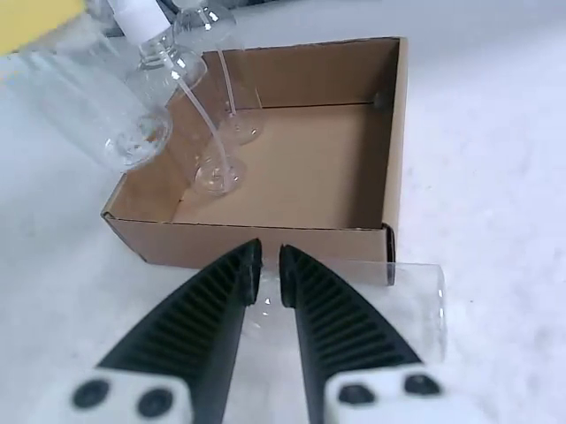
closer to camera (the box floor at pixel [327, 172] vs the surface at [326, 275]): The surface at [326, 275].
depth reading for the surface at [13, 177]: 0.385 m.
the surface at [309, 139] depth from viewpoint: 0.321 m.
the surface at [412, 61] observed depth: 0.375 m.
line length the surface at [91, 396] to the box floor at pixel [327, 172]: 0.236 m.
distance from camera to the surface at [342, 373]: 0.085 m.
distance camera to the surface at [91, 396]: 0.074 m.
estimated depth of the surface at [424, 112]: 0.320 m.
